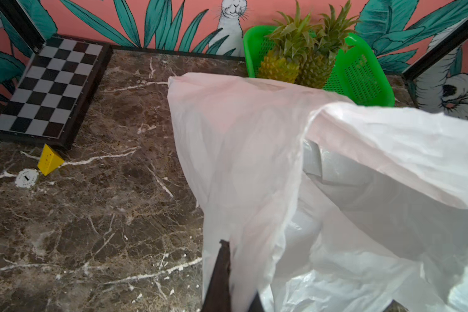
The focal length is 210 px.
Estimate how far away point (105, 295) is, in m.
0.360
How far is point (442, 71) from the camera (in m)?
0.677
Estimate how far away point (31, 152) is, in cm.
43.9
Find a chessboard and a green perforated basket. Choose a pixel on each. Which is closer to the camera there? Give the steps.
Chessboard: at (42, 114), depth ≈ 44.7 cm
Green perforated basket: at (356, 79), depth ≈ 61.4 cm
Compare the depths: 44.7 < 61.4
Answer: chessboard
